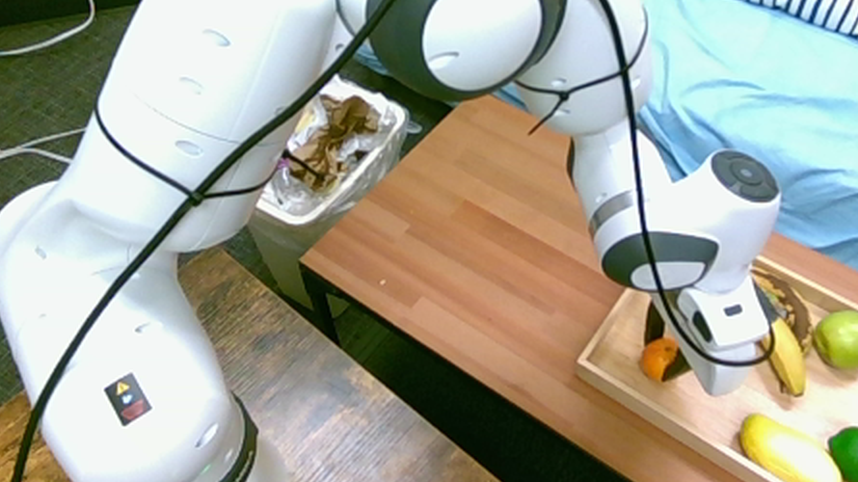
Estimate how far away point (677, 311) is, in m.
0.89
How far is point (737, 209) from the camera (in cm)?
72.5
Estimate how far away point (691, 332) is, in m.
0.87
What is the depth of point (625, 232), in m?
0.74
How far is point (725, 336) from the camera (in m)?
0.79
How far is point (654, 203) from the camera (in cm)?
74.4
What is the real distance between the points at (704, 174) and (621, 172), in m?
0.08
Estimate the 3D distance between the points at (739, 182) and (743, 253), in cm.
8.3
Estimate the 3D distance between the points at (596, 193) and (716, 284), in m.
0.16
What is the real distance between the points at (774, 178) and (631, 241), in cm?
15.2
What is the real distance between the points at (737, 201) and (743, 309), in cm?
14.9
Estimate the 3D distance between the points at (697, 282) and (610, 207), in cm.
11.0
